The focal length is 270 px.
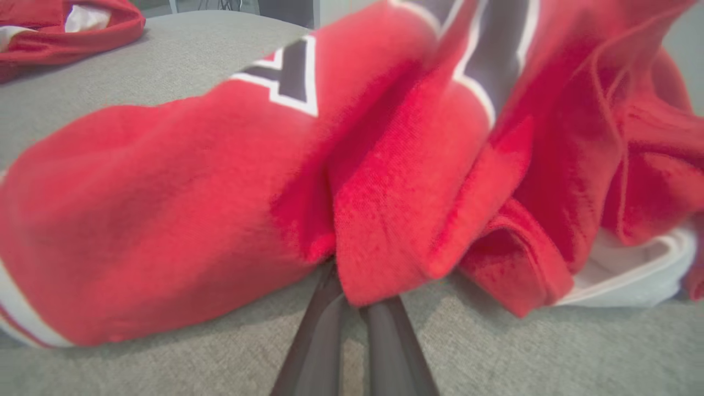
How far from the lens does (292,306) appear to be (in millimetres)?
106

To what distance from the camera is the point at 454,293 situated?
0.356 ft

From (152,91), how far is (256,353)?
0.224 metres

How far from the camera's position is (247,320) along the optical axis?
103 millimetres

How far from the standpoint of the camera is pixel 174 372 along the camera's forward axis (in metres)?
0.094

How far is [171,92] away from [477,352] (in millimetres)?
264

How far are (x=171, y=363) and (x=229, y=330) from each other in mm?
22

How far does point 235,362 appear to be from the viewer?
0.312 feet

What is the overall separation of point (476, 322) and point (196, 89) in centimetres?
24.9

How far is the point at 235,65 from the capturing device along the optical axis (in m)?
0.241

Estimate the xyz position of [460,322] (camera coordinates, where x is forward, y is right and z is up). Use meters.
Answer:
(0.102, 0.041, -0.038)

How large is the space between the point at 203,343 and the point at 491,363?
0.103m

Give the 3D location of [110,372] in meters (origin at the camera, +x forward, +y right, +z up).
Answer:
(0.094, -0.086, -0.054)

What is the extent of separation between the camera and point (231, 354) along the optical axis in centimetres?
9.7

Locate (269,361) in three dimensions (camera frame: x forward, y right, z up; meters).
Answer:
(0.095, -0.029, -0.049)

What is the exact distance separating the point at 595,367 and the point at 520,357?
0.082ft

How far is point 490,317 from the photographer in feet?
0.338

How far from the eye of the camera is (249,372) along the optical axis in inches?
3.66
